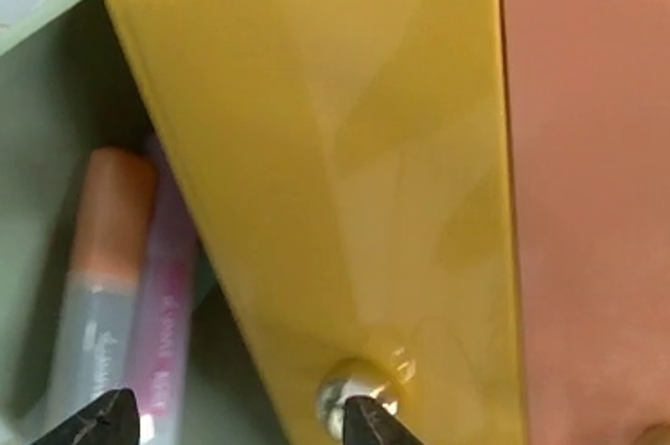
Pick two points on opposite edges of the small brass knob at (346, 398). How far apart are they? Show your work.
Physical size ≈ 2.1 cm
Opposite edges: (316, 413), (389, 378)
Size in the image = √((389 - 316)² + (413 - 378)²) = 81 px
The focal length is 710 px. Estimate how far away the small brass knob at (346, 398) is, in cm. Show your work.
Depth = focal length × physical size / size in the image = 710 × 2.1 / 81 = 18.4 cm
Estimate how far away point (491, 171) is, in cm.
12.5
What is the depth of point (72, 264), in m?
0.22
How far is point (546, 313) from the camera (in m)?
0.14
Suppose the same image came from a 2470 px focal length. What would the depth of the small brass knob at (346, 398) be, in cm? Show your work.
Depth = focal length × physical size / size in the image = 2470 × 2.1 / 81 = 64.0 cm
